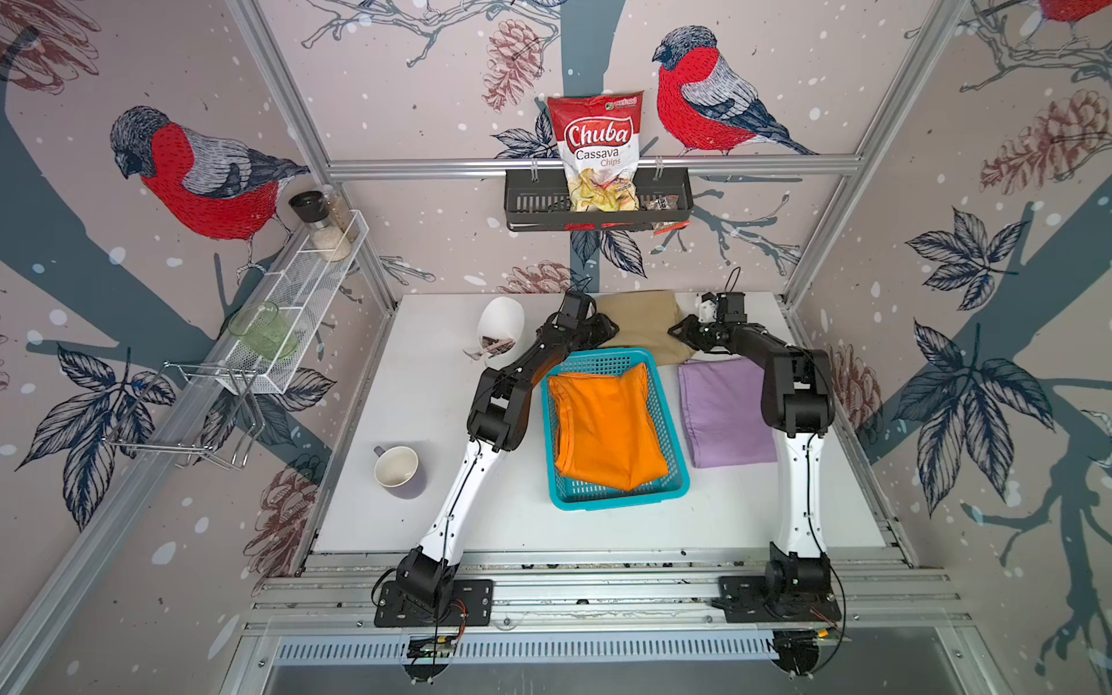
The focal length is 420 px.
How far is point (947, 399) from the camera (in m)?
0.768
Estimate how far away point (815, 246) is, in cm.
111.5
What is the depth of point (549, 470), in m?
0.804
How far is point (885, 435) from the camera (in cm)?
91.8
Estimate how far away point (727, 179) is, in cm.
102.1
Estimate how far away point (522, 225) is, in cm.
93.0
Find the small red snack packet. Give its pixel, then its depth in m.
(680, 225), 0.921 m
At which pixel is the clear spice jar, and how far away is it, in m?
(341, 213), 0.871 m
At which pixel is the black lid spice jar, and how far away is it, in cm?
(330, 245), 84.4 cm
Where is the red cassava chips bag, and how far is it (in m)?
(600, 168), 0.854 m
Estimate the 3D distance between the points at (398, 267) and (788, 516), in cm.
109.8
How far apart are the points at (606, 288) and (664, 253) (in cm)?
19.4
